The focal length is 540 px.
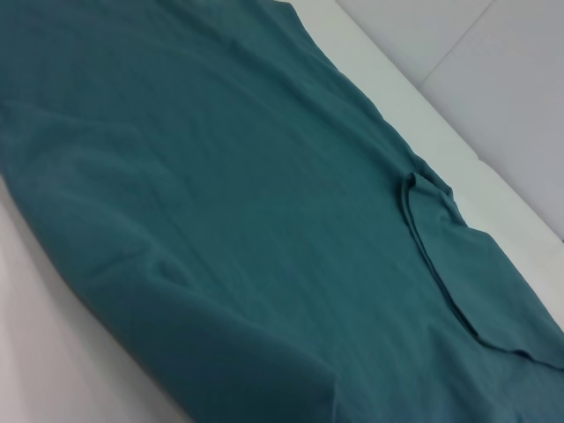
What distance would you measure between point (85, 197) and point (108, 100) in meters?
0.098

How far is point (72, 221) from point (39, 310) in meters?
0.044

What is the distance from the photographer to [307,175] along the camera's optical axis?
43.3 centimetres

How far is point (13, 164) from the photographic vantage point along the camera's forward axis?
0.249 m

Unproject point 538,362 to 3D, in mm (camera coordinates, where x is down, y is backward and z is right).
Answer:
(120, -441, 214)

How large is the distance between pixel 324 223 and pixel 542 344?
9.18 inches

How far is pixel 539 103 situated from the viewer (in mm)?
903

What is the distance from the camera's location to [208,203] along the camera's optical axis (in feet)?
1.046

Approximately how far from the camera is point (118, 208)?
0.873 feet

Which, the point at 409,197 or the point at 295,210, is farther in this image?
the point at 409,197

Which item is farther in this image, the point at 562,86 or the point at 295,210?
the point at 562,86

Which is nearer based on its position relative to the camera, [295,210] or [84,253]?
[84,253]

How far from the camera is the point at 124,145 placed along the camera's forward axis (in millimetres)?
307

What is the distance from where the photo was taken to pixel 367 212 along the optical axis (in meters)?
0.452

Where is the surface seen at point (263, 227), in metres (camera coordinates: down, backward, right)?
(0.008, -0.337, -0.008)

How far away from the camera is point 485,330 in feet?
1.370

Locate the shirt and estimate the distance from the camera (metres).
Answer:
[221,195], 0.334 metres

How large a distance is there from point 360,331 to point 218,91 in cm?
23.5
